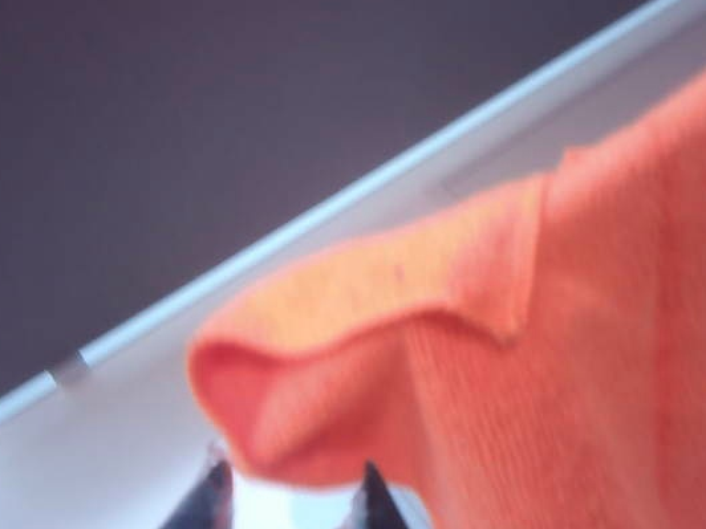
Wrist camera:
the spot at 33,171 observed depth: 34.5 cm.
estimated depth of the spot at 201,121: 38.5 cm.
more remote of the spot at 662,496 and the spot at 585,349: The spot at 662,496.
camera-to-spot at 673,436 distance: 18.4 cm.
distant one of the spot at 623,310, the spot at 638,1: The spot at 638,1.
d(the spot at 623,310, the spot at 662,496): 6.9 cm.
